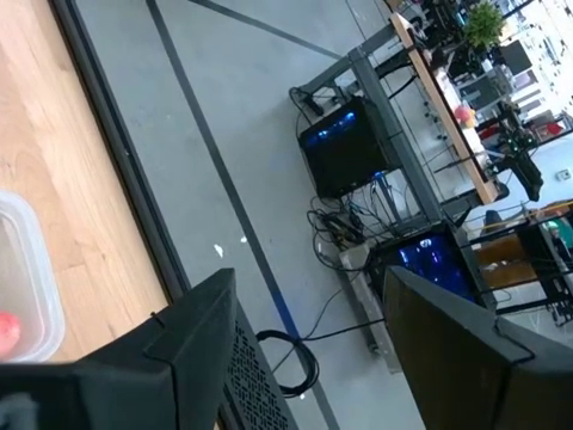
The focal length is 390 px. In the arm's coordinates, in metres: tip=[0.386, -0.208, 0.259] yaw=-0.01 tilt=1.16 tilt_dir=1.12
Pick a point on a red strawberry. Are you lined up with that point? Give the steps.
Red strawberry: at (2, 333)
Going straight down, the gripper lands at: (13, 402)
Gap right in the image ≈ -0.027 m
Gap up in the image ≈ 0.035 m
Image right, in the arm's axes = (cos(yaw), sin(yaw)) = (cos(-0.01), sin(-0.01)) = (1.000, -0.010)
Image up, in the arm's axes = (-sin(yaw), cos(yaw)) = (0.010, 1.000)
Move = gap right × image right + gap up × image up = -0.027 × (1.000, -0.010) + 0.035 × (0.010, 1.000) = (-0.027, 0.035) m
Goal = tip + move = (0.386, -0.208) + (-0.027, 0.035) = (0.359, -0.173) m
Distance to move = √((-0.027)² + 0.035²) = 0.044 m
Lined up (within 0.02 m)? 0.044 ≥ 0.02, so no
